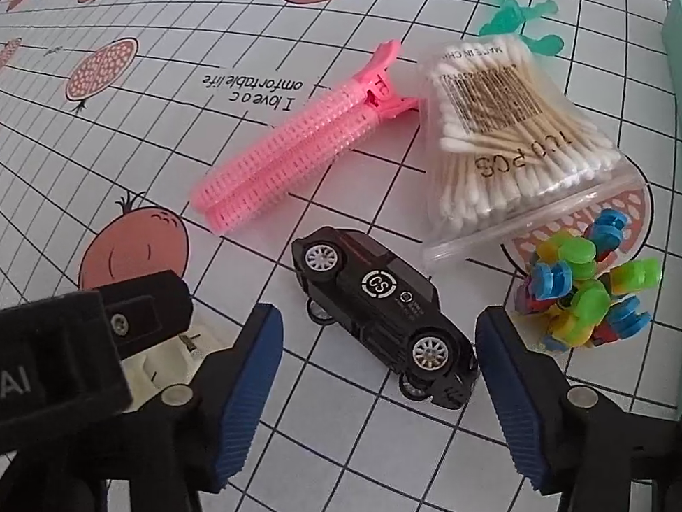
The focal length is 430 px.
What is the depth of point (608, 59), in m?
0.190
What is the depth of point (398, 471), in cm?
12.5
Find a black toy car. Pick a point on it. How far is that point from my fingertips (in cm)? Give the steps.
Where the fingertips would meet: pixel (378, 317), depth ≈ 12.9 cm
Black toy car: pixel (353, 282), depth ≈ 12.8 cm
Forward = object depth - fingertip depth = 12.8 - 12.9 = -0.1 cm
Right of the fingertips ≈ -0.7 cm
Down from the fingertips ≈ -1.2 cm
Distance = √(forward² + right² + down²) = √((-0.1)² + (-0.7)² + (-1.2)²) = 1.4 cm
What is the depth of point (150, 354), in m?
0.155
